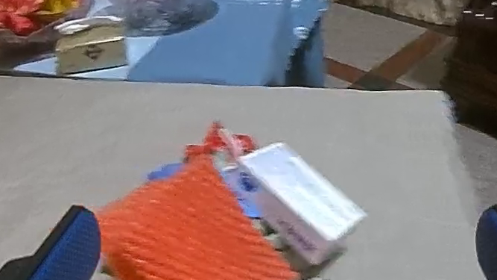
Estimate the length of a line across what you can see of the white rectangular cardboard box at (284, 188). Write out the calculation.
Real span ≈ 10.8 cm
Endpoints: (248, 154), (342, 244)
Apparent span = √((342 - 248)² + (244 - 154)²) = 130 px
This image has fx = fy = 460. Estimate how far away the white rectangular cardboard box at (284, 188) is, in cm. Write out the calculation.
Depth = focal length · real span / apparent span = 460 · 10.8 / 130 = 38.2 cm
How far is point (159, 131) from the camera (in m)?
0.56
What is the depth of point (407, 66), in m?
1.86
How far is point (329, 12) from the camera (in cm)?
242.0
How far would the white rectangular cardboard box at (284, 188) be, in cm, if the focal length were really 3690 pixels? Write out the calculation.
Depth = focal length · real span / apparent span = 3690 · 10.8 / 130 = 306.6 cm
